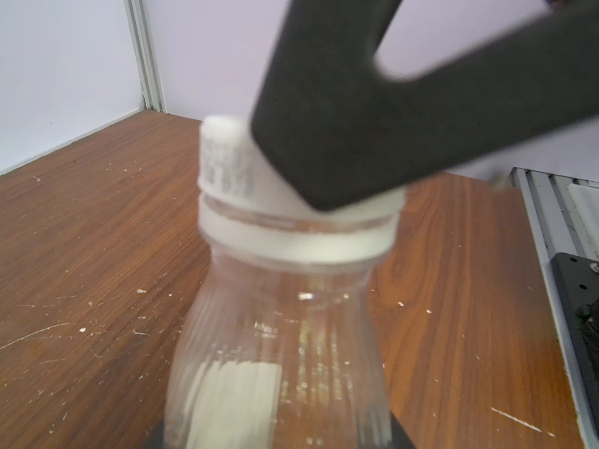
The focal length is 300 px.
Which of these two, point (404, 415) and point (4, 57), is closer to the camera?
point (404, 415)

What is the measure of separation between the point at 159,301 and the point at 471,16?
51.4 centimetres

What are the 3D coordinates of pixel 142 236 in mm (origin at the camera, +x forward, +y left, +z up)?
(327, 185, -14)

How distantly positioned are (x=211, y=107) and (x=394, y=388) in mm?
599

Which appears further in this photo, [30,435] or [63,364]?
[63,364]

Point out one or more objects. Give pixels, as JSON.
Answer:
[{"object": "white cap", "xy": [231, 169]}, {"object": "plain bottle", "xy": [281, 349]}]

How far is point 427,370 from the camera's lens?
249 millimetres

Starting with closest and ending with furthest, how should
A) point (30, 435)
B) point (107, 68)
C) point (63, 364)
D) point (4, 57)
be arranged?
point (30, 435) < point (63, 364) < point (4, 57) < point (107, 68)

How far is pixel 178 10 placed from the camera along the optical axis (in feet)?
1.855

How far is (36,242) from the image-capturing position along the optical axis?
11.78 inches

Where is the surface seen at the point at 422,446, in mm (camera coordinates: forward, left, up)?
(205, -81, -140)

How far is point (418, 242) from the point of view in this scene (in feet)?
1.227

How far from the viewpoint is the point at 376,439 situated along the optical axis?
0.220ft

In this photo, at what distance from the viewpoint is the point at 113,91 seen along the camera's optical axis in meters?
0.570

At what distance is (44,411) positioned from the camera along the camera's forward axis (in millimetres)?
179

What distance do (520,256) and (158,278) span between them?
0.399m

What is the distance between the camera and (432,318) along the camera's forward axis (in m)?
0.290

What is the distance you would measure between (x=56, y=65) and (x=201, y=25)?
26.2 cm
